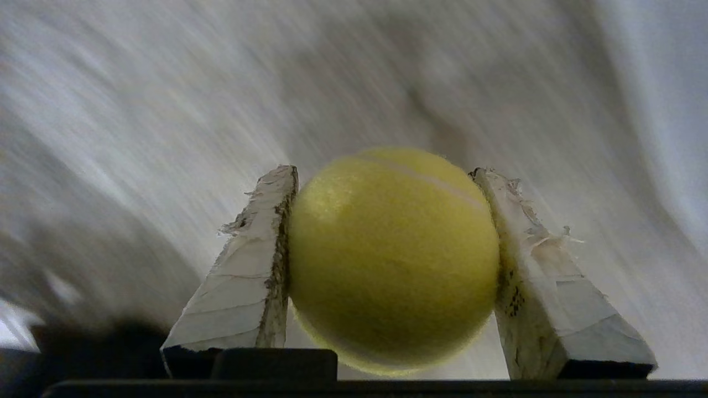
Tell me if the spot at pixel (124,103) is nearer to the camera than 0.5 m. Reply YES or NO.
YES

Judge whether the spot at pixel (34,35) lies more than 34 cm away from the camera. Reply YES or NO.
NO

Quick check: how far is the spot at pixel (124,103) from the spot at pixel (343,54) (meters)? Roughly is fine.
about 0.15 m

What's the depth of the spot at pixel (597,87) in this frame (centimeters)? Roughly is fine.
about 14 cm

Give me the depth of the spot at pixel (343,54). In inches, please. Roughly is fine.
about 7 in

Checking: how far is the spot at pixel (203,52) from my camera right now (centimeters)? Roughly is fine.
about 18 cm

